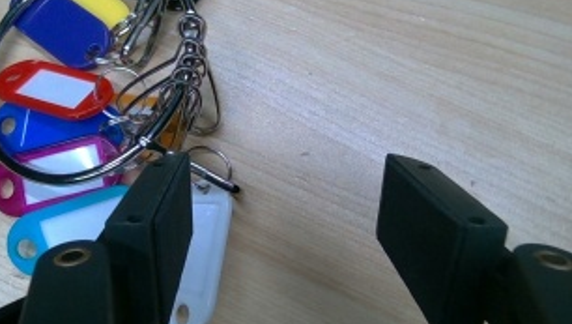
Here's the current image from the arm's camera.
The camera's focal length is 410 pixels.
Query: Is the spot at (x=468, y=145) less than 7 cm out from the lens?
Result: no
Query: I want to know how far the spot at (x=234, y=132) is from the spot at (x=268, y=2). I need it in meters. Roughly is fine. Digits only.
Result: 0.06
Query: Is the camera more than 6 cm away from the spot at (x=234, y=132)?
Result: yes
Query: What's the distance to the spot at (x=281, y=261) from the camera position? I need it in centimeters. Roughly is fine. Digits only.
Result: 13
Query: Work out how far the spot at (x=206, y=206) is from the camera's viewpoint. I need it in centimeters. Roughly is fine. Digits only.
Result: 13
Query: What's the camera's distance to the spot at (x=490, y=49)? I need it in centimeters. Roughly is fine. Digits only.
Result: 16
